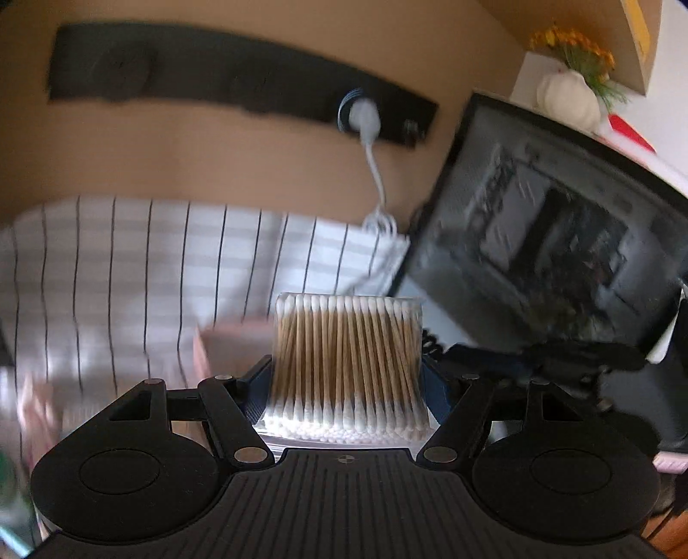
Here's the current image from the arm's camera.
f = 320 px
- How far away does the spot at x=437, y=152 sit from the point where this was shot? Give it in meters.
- 0.491 meters
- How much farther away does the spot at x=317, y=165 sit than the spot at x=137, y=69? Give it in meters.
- 0.209 meters
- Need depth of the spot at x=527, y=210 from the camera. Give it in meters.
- 0.337 meters
